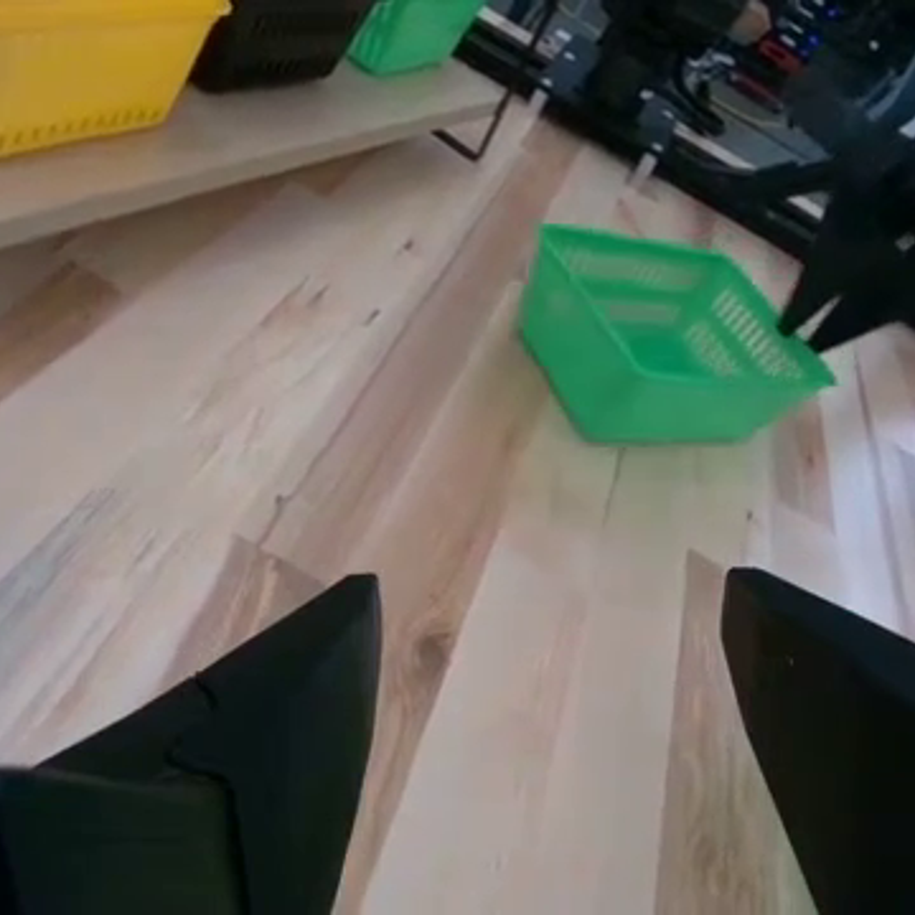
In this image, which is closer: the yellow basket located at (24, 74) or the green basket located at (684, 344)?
The yellow basket
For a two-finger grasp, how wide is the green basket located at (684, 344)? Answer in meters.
0.175 m
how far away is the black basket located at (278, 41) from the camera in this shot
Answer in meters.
0.376 m
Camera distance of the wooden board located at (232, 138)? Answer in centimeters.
36.2 cm
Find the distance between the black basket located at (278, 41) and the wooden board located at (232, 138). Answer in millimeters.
55 mm
